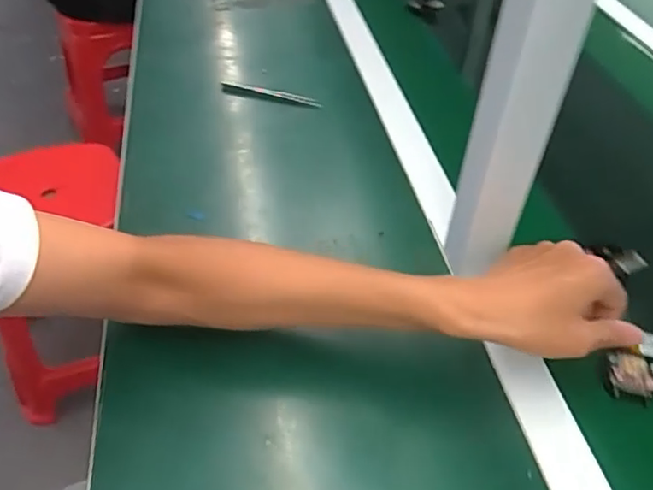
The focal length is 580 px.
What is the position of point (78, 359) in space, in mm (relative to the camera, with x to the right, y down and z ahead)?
(-454, 210, 1059)

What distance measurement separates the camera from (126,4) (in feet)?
4.547

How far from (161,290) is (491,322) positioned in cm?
22.6

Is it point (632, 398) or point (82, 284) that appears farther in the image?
point (632, 398)

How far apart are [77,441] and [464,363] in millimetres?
1100

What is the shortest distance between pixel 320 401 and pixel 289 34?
602 mm

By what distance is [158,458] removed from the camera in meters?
0.393

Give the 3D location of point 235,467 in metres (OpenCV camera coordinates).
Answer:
(-0.061, 0.150, 0.392)

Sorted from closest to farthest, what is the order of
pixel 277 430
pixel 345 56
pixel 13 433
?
pixel 277 430
pixel 345 56
pixel 13 433

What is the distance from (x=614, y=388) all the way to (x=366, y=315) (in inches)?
7.98

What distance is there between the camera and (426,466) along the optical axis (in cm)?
39.4

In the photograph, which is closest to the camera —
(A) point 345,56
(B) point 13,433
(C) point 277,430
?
(C) point 277,430

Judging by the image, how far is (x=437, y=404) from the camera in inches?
16.83

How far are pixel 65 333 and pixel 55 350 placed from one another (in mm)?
44

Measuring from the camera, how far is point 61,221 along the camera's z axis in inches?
14.57

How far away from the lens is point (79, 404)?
1.127 metres

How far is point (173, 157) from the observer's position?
0.676 m

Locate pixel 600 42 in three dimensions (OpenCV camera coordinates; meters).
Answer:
(0.374, -0.277, 0.790)

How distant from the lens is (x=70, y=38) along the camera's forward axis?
60.79 inches

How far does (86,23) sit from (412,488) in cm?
144.9

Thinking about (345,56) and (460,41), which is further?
(460,41)

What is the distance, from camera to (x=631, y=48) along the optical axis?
76.5cm
